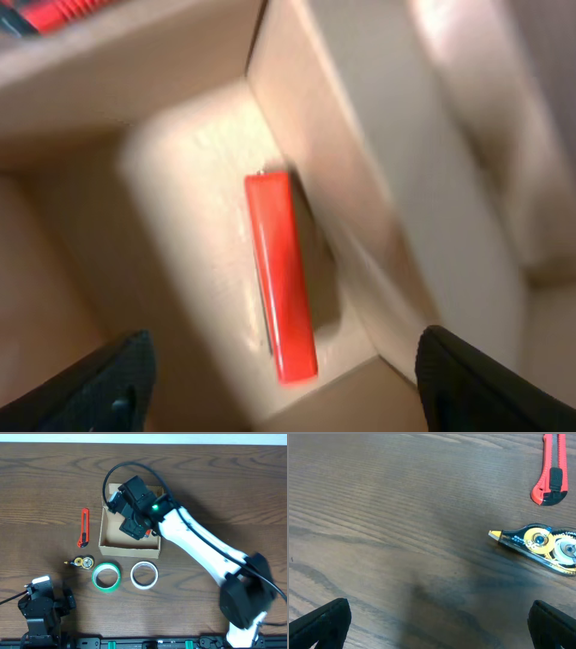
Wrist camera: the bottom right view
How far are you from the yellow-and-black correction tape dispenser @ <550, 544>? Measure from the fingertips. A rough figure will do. approximately 16 cm
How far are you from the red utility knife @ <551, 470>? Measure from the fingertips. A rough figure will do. approximately 25 cm
